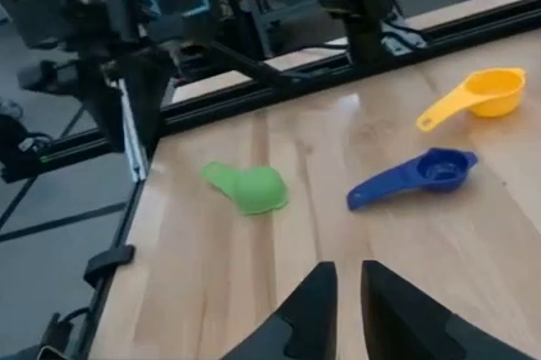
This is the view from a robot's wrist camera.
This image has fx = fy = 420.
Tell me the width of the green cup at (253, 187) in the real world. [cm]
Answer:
Approximately 4.8 cm.
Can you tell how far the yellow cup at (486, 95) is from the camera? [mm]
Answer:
The yellow cup at (486, 95) sits about 453 mm away.
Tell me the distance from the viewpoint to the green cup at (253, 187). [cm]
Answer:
45.6 cm.
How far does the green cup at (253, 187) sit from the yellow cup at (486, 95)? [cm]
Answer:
Looks like 27.5 cm.
